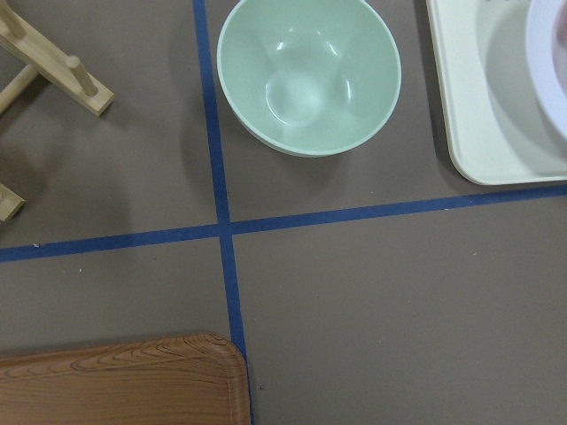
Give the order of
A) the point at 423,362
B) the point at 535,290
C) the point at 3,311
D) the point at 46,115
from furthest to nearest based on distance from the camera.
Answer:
the point at 535,290 > the point at 423,362 > the point at 46,115 > the point at 3,311

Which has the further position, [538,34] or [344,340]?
[538,34]

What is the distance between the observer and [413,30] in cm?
36.9

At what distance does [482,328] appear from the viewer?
1.130 ft

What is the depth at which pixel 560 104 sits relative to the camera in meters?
0.379

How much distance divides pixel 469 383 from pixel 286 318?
161 millimetres

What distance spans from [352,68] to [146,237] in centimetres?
20.6

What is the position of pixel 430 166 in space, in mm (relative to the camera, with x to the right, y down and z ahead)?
(127, -41, 358)

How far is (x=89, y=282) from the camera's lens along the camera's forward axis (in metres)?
0.301

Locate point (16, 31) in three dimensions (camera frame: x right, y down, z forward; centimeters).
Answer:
(-17.7, -12.1, 27.0)

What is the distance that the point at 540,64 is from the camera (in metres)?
0.369

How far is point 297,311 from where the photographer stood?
32.3 centimetres

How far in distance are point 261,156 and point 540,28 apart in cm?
27.8

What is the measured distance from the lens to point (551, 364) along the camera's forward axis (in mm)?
349

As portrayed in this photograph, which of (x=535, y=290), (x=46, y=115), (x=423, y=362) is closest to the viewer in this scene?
(x=46, y=115)

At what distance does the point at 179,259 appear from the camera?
0.313 metres

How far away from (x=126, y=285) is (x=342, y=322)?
0.168m

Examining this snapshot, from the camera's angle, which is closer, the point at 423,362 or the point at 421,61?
the point at 423,362

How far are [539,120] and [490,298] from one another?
173 millimetres

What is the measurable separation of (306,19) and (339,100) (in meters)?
0.065

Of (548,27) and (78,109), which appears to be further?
(548,27)

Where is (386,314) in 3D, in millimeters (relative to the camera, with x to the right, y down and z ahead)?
(84, 82, 334)

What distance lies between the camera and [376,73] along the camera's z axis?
0.309 metres
